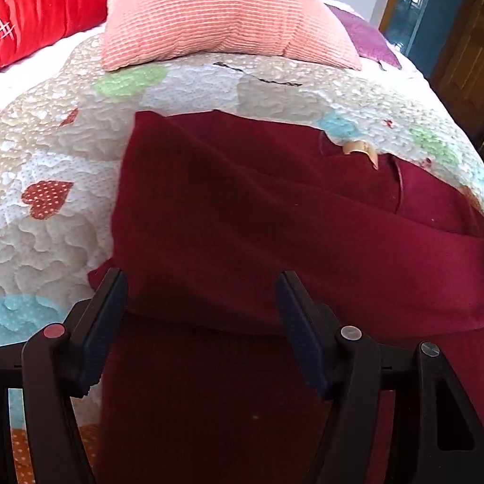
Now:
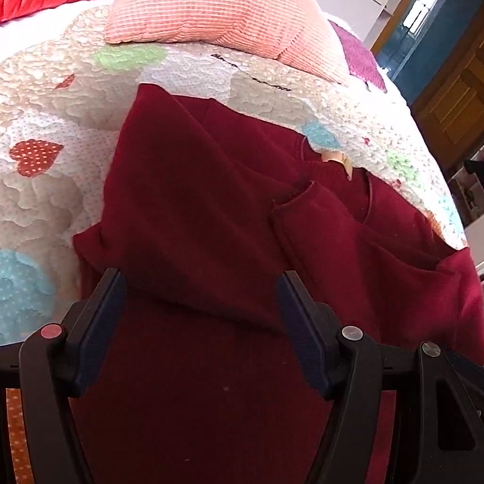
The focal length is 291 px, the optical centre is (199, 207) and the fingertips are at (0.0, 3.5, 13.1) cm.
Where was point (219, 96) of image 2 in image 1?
[227, 105]
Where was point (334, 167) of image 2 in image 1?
[357, 158]
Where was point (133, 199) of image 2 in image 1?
[141, 230]
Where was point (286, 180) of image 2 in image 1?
[308, 181]
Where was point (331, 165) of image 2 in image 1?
[354, 156]
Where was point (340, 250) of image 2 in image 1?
[373, 248]
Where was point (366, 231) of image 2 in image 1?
[401, 221]
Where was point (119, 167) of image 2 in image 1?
[123, 198]
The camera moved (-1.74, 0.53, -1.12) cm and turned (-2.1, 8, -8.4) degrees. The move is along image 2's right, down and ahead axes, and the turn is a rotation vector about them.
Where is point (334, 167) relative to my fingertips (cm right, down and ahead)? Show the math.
Same point in image 1: (357, 158)
Lens distortion: too large to triangulate
Depth by eye ≈ 28.0 cm
Right of the camera ≈ 14.1 cm
Down from the camera ≈ -4.2 cm
Offset = (right, down, depth) − fingertips = (14.1, -4.2, 28.0) − (0.0, 3.5, 13.1) = (14.1, -7.7, 14.9) cm
Between the fingers? no
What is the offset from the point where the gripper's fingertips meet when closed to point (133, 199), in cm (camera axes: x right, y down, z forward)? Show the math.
Same point in image 1: (141, 230)
Lens distortion: small
Corrected for the turn = (141, 230) rotated by (2.1, -8, 8.4) degrees = (95, 208)
Shift in x = 95 − 133 = -38 px
Pixels from centre = 95 − 199 = -104 px
Depth = (focal length × move right − pixels from centre × move ahead) / shift = (291 × (-1.74) − (-104) × (-1.12)) / (-38) = (-506.34 − 116.48) / (-38) = -622.82 / (-38) = 16.4 cm
Right of the camera = (x − centre x) × depth / focal length = (133 − 199) × 16.4 / 291 = -3.7 cm
Down from the camera = (y − centre y) × depth / focal length = (199 − 207) × 16.4 / 291 = -0.5 cm
Offset = (right, down, depth) − fingertips = (-3.7, -0.5, 16.4) − (0.0, 3.5, 13.1) = (-3.7, -4.0, 3.3) cm
Between the fingers? no
